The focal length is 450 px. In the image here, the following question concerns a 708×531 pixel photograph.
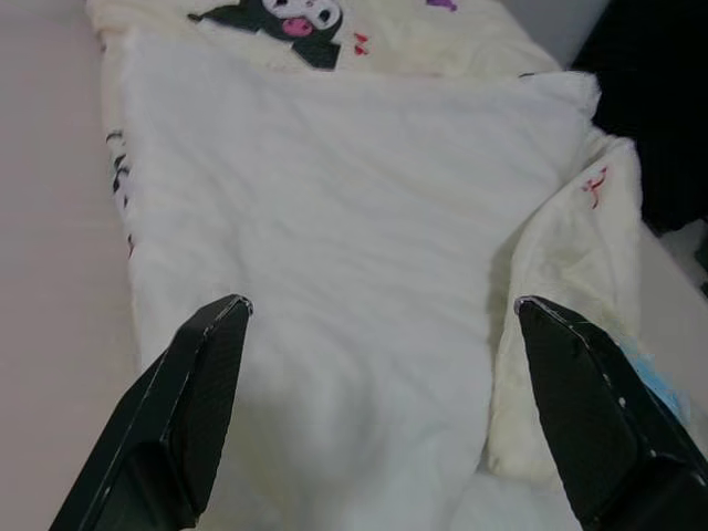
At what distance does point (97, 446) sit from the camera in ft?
0.218

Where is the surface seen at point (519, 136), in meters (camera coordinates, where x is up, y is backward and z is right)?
(0.152, -0.549, 0.196)

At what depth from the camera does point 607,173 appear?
19.68 inches

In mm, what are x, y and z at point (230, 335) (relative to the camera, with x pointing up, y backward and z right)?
(-16, -100, -28)

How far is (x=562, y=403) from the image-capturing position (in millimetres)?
90

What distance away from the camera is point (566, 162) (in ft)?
1.764

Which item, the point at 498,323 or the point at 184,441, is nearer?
the point at 184,441

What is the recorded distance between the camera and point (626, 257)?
0.477 metres

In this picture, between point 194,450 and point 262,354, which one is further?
point 262,354

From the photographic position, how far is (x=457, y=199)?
0.485 meters

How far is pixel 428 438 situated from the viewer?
314mm

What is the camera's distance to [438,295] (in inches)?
15.67

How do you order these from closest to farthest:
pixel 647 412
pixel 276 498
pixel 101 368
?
pixel 647 412 → pixel 276 498 → pixel 101 368

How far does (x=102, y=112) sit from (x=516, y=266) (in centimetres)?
46.2

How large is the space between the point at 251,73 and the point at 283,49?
0.111 meters

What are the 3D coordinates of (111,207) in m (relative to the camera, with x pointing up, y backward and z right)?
(0.056, -0.459, -0.251)

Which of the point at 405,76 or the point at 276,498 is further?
the point at 405,76

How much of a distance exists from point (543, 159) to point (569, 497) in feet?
1.676

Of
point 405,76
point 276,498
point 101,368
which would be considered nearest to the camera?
point 276,498

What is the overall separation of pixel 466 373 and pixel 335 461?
0.123 meters

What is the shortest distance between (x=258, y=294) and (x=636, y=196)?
0.429m

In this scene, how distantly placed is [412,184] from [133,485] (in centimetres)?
44.9

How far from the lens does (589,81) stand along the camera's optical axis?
2.015 feet
